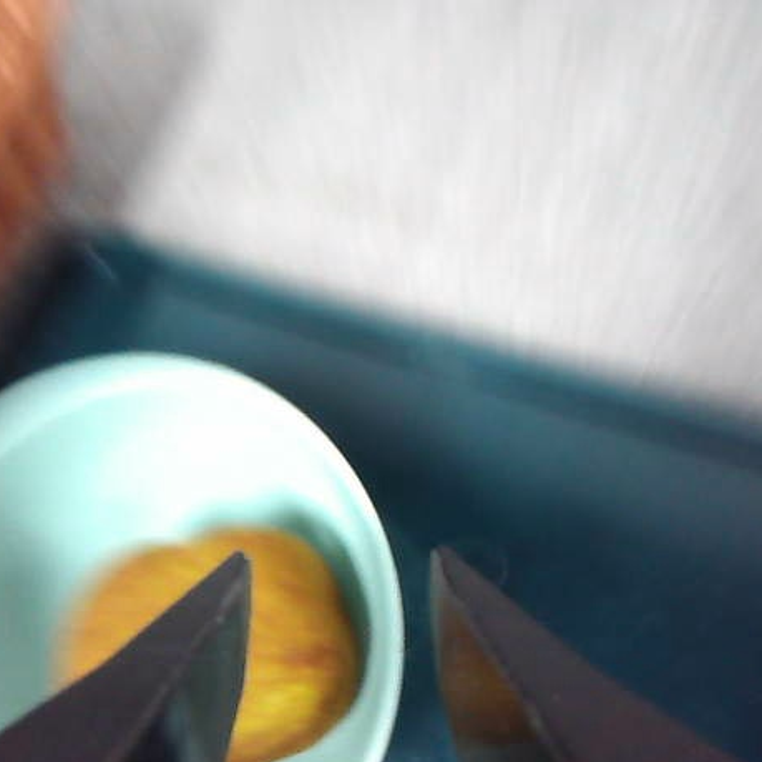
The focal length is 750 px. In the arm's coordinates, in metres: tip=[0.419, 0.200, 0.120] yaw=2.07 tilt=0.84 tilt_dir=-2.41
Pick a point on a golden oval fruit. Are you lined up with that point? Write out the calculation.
Golden oval fruit: at (299, 664)
Going straight down, the gripper lands at: (380, 608)
Offset right in the picture ~ -0.021 m
Offset up in the picture ~ -0.009 m
Picture right, in the arm's axes = (cos(yaw), sin(yaw)) = (cos(2.07), sin(2.07)) = (-0.479, 0.878)
Picture up, in the arm's axes = (-sin(yaw), cos(yaw)) = (-0.878, -0.479)
Move = offset right * picture right + offset up * picture up = -0.021 * (-0.479, 0.878) + (-0.009) * (-0.878, -0.479) = (0.018, -0.014) m
Target = tip + move = (0.419, 0.200) + (0.018, -0.014) = (0.437, 0.186) m
Distance to move = sqrt(0.018**2 + (-0.014)**2) = 0.023 m
Lined up (within 0.02 m)? 0.023 >= 0.02, so no
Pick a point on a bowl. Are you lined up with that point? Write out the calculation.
Bowl: at (43, 482)
Going straight down, the gripper lands at: (380, 608)
Offset right in the picture ~ -0.087 m
Offset up in the picture ~ 0.035 m
Picture right, in the arm's axes = (cos(yaw), sin(yaw)) = (cos(2.07), sin(2.07)) = (-0.479, 0.878)
Picture up, in the arm's axes = (-sin(yaw), cos(yaw)) = (-0.878, -0.479)
Move = offset right * picture right + offset up * picture up = -0.087 * (-0.479, 0.878) + 0.035 * (-0.878, -0.479) = (0.011, -0.093) m
Target = tip + move = (0.419, 0.200) + (0.011, -0.093) = (0.430, 0.107) m
Distance to move = sqrt(0.011**2 + (-0.093)**2) = 0.094 m
Lined up (within 0.02 m)? 0.094 >= 0.02, so no
